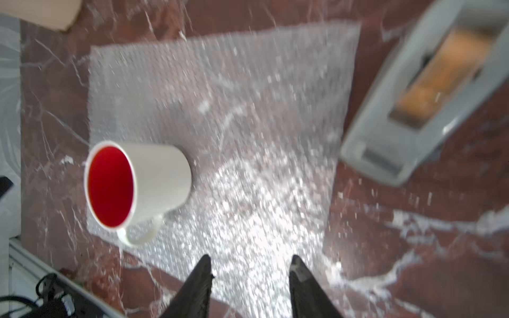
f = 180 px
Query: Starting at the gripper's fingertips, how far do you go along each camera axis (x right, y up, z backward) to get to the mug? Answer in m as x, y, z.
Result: (-0.103, 0.033, -0.069)
